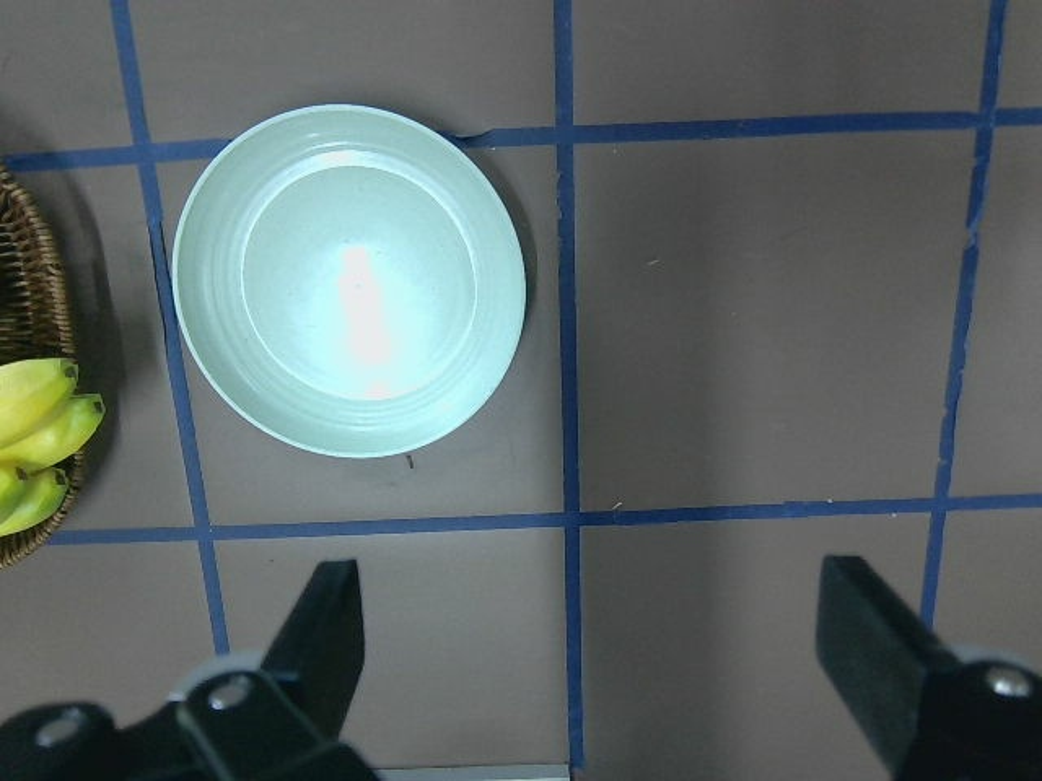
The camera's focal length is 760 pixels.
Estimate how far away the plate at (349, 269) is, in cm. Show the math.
True size ≈ 19.7 cm
Edges: (349, 106), (349, 456)
Apparent size = 456 - 106 = 350 px
Distance from the camera = focal length · true size / apparent size = 760 · 19.7 / 350 = 42.8 cm
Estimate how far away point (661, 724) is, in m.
0.54
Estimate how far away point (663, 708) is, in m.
0.53
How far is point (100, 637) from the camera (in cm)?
51.2
